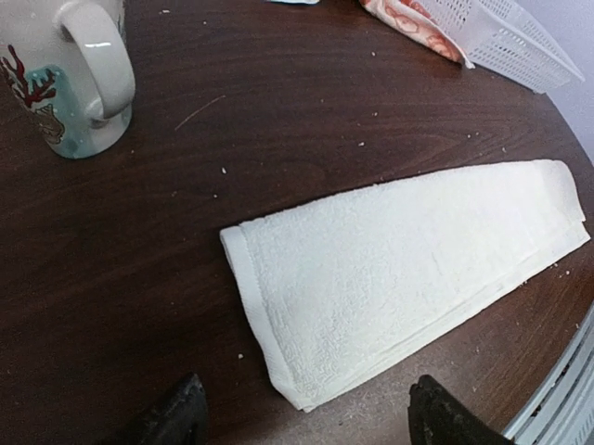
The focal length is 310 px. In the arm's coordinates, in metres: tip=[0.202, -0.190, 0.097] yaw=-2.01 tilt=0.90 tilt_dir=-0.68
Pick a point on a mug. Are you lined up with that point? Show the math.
Mug: pixel (65, 60)
Going straight down, the gripper lands at: (265, 381)
Gap right in the picture ≈ -0.130 m
Gap up in the picture ≈ 0.133 m
Picture right, in the arm's axes = (cos(yaw), sin(yaw)) = (cos(-2.01), sin(-2.01)) = (-0.425, -0.905)
Picture up, in the arm's axes = (-sin(yaw), cos(yaw)) = (0.905, -0.425)
Move = gap right × picture right + gap up × picture up = -0.130 × (-0.425, -0.905) + 0.133 × (0.905, -0.425) = (0.176, 0.061) m
Goal = tip + move = (0.202, -0.190) + (0.176, 0.061) = (0.378, -0.129) m
Distance to move = √(0.176² + 0.061²) = 0.186 m
Lined up (within 0.02 m)? 0.186 ≥ 0.02, so no
